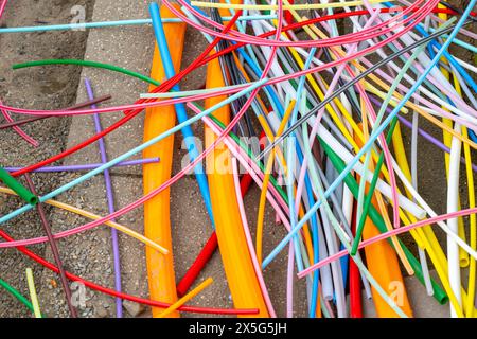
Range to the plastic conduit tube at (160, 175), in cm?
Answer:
The camera is 198.4 centimetres from the plastic conduit tube at (160, 175).
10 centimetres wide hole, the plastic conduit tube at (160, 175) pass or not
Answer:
Yes.
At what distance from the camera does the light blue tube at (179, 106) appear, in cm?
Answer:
Somewhere near 202.6 centimetres.
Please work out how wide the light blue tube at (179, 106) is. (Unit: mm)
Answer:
I'd say 20 millimetres.
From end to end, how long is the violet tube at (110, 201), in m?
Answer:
Probably 0.476 metres.
